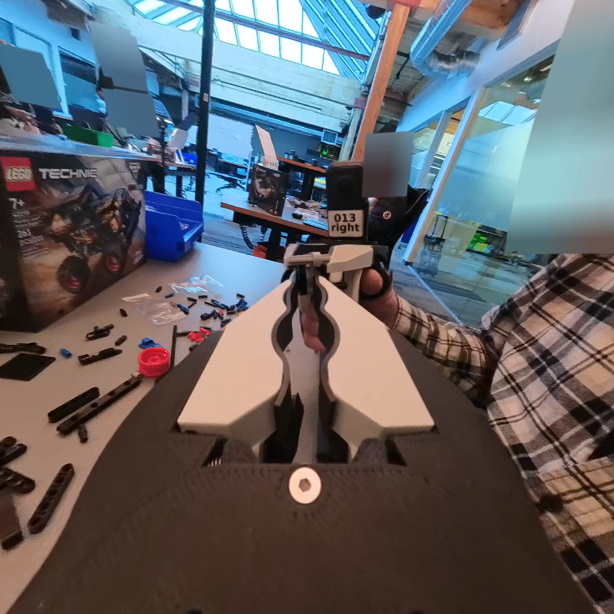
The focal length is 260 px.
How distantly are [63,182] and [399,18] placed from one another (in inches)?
172.55

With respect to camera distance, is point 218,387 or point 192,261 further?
point 192,261

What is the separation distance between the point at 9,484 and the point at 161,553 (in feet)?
0.774

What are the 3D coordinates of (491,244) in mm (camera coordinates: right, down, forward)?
(2938, -1003, 4113)

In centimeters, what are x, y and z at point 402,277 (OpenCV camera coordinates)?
(137.9, -43.2, 372.2)

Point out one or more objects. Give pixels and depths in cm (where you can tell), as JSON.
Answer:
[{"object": "checked sleeve", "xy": [498, 365]}, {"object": "red wheel", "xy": [153, 360], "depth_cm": 29.0}, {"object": "lego box", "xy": [66, 232], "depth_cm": 31.0}, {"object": "desk", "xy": [212, 265], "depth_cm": 59.4}]

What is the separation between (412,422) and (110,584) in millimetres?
62

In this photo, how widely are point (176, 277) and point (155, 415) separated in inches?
19.50

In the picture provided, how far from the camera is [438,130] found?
4234 mm

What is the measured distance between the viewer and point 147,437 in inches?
2.40

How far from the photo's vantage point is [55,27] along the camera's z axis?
4.734 metres

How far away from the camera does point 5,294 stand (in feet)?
0.894

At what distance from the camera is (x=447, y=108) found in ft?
13.118

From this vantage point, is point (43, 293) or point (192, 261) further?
point (192, 261)

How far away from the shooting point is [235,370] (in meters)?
0.079

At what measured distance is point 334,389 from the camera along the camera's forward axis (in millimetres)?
72

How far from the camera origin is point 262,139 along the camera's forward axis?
2.002m

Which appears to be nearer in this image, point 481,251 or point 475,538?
point 475,538
